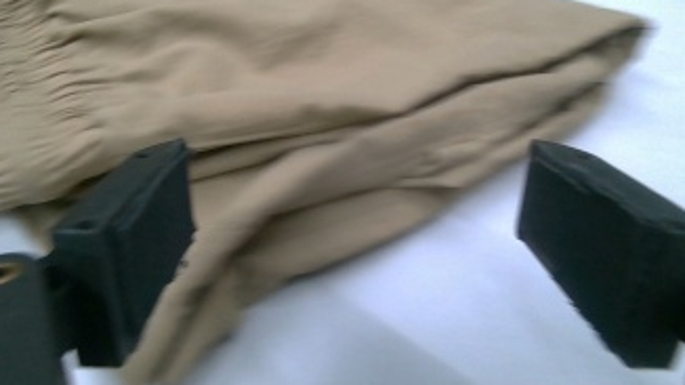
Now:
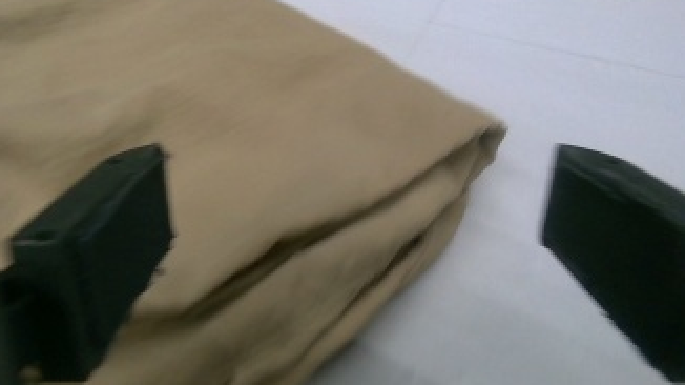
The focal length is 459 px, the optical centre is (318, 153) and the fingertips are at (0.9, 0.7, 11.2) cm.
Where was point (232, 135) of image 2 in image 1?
[399, 33]
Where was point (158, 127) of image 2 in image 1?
[344, 28]
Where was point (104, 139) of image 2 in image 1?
[304, 31]
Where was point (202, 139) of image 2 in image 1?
[374, 35]
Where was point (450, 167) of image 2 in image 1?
[599, 53]
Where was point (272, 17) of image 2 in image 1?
out of view
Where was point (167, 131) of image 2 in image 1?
[351, 32]
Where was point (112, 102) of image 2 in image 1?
[305, 10]
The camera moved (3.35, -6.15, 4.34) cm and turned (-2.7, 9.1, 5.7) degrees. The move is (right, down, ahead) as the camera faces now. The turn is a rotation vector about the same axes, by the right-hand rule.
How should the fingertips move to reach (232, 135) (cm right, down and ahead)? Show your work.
In image 1: (399, 33)
Lens distortion: small
With the camera's turn undone = (399, 33) rotated by (2.7, -9.1, -5.7) degrees = (313, 7)
Shift in y = 7 - 135 = -128 px
Pixels from centre = 7 - 153 = -146 px
Depth = (focal length * move down - pixels from centre * move ahead) / shift = (459 * (-6.15) - (-146) * 4.34) / (-128) = (-2822.85 - (-633.64)) / (-128) = -2189.21 / (-128) = 17.1 cm
Right of the camera = (x - centre x) * depth / focal length = (232 - 318) * 17.1 / 459 = -3.2 cm
Down from the camera = (y - centre y) * depth / focal length = (135 - 153) * 17.1 / 459 = -0.7 cm
From the fingertips = (right, down, depth) - fingertips = (-3.2, -0.7, 17.1) - (0.9, 0.7, 11.2) = (-4.1, -1.4, 5.9) cm
If I closed now, would that point be between the fingertips? no
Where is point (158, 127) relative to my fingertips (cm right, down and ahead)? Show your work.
In image 1: (344, 28)
Lens distortion: small
With the camera's turn undone = (344, 28) rotated by (2.7, -9.1, -5.7) degrees = (257, 5)
Shift in y = 5 - 127 = -122 px
Pixels from centre = 5 - 153 = -148 px
Depth = (focal length * move down - pixels from centre * move ahead) / shift = (459 * (-6.15) - (-148) * 4.34) / (-122) = (-2822.85 - (-642.32)) / (-122) = -2180.53 / (-122) = 17.9 cm
Right of the camera = (x - centre x) * depth / focal length = (158 - 318) * 17.9 / 459 = -6.2 cm
Down from the camera = (y - centre y) * depth / focal length = (127 - 153) * 17.9 / 459 = -1.0 cm
From the fingertips = (right, down, depth) - fingertips = (-6.2, -1.0, 17.9) - (0.9, 0.7, 11.2) = (-7.1, -1.7, 6.7) cm
If I closed now, would that point be between the fingertips? no
